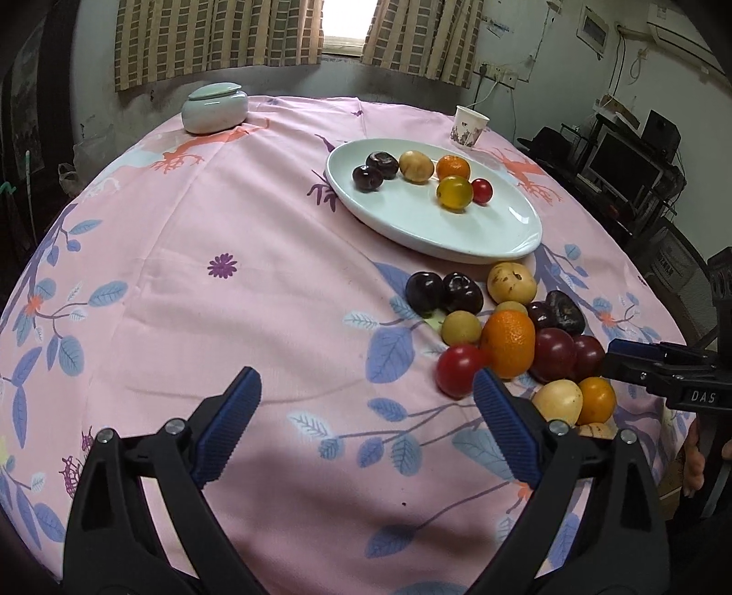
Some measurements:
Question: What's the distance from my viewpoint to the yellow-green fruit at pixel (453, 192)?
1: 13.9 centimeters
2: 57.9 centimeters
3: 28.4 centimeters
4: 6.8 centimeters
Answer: 3: 28.4 centimeters

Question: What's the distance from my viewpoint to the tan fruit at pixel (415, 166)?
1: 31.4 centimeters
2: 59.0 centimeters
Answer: 1: 31.4 centimeters

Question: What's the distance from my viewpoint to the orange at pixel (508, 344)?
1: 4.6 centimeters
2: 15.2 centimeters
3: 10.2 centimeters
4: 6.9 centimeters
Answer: 2: 15.2 centimeters

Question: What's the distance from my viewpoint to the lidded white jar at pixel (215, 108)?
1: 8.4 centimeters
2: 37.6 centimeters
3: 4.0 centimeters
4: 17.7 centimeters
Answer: 2: 37.6 centimeters

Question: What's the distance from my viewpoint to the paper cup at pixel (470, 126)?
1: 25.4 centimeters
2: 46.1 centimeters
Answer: 2: 46.1 centimeters

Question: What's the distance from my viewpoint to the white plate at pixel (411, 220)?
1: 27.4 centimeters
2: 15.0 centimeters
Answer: 1: 27.4 centimeters

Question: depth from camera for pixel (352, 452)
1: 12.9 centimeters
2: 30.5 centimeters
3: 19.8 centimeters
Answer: 1: 12.9 centimeters

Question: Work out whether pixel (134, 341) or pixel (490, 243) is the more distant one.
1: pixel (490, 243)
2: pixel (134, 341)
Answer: 1: pixel (490, 243)

